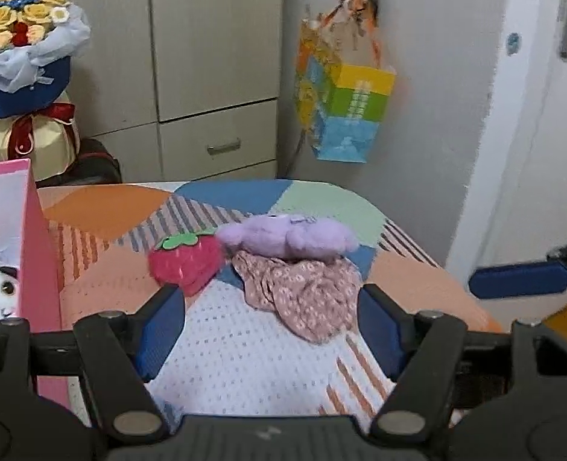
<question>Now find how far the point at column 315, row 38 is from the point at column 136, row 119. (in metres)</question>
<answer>0.458 metres</answer>
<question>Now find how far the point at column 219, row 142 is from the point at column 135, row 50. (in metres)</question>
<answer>0.342 metres</answer>
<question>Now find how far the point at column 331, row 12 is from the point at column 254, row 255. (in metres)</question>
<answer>0.622 metres</answer>
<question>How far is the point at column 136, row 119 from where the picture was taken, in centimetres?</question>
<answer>99.1 centimetres</answer>
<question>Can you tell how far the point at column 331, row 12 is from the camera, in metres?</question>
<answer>0.803 metres</answer>
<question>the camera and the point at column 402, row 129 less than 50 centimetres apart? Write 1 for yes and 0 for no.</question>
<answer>0</answer>
